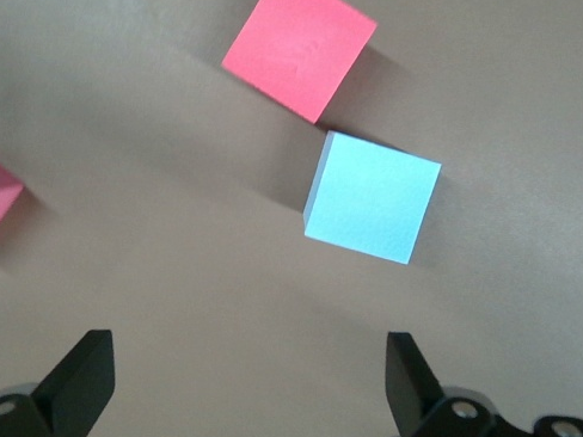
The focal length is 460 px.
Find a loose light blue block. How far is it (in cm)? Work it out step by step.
Position in the image: (373, 197)
Edge pixels: (352, 250), (385, 146)
Size in pixels = √((385 - 352)² + (250 - 146)²) = 109 px
Actual size ≈ 6.0 cm
Distance from the camera = focal length × actual size / size in pixels = 460 × 6.0 / 109 = 25.3 cm
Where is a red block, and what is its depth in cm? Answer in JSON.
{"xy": [299, 42], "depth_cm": 24.5}
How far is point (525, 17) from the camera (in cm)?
29.3
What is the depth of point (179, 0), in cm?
30.3
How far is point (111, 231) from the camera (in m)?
0.327
